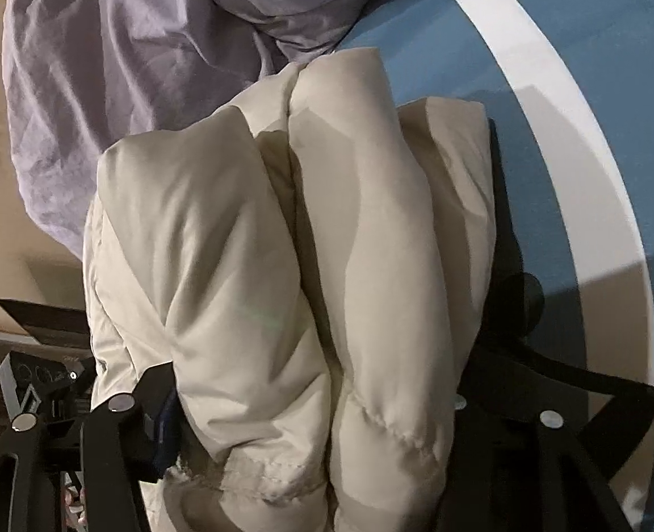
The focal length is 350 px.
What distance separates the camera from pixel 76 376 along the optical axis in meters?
0.22

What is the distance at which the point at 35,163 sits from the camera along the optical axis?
0.31m

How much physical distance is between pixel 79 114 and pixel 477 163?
1.131 feet

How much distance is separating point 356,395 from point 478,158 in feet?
0.26

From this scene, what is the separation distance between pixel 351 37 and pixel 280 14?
5.5 cm

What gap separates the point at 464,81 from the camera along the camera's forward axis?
0.469 ft

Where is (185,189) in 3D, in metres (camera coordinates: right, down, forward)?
(-0.028, -0.015, 0.065)

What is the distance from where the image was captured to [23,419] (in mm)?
57

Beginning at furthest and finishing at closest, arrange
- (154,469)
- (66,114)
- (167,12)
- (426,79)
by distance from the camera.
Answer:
(66,114), (167,12), (426,79), (154,469)

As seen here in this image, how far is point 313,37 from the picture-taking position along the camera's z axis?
0.23m

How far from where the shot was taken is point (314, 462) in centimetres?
6.5

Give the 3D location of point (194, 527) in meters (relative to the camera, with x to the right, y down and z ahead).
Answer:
(-0.030, 0.065, 0.063)

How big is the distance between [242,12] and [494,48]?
0.608ft

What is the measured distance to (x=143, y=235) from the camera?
6.7 cm

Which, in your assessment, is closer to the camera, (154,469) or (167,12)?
(154,469)

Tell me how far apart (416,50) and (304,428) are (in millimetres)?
193

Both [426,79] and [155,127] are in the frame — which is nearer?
[426,79]

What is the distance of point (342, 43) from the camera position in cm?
22.5

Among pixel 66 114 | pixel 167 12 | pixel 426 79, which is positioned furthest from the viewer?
pixel 66 114

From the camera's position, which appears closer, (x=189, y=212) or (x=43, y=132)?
(x=189, y=212)

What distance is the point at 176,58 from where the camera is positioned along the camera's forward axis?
0.769 feet

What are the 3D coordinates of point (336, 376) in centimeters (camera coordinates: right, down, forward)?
(0.2, 2.4, 7.3)

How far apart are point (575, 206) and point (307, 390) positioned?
0.11 metres
